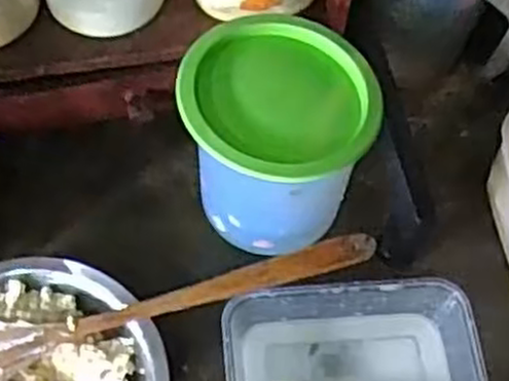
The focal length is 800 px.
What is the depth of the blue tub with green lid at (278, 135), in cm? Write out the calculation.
Opposite edges: (278, 15), (278, 254)
True size ≈ 16.8 cm
Size in pixels = 254 − 15 = 239 px
Distance from the camera = focal length × true size / size in pixels = 800 × 16.8 / 239 = 56.2 cm
